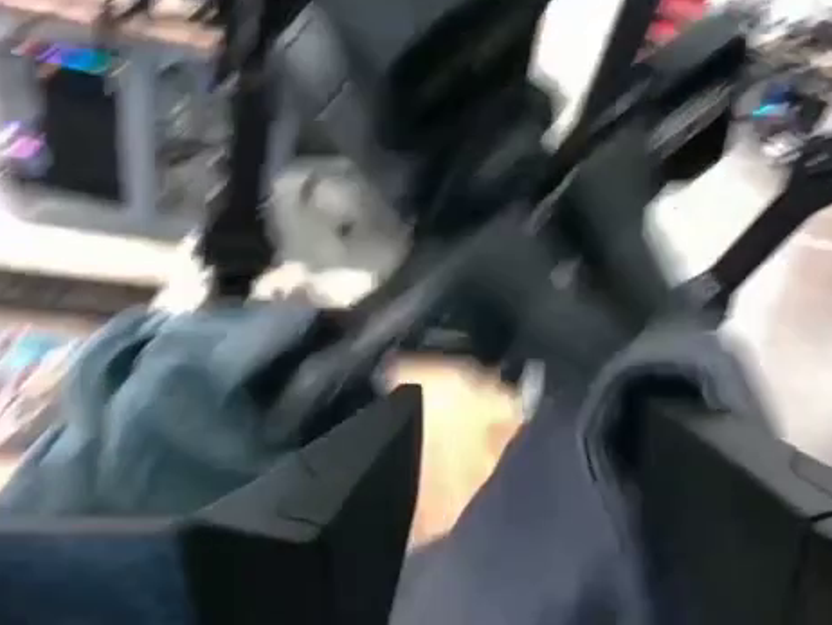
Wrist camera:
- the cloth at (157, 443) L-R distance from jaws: 10 in to the left
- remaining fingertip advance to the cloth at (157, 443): 10 in
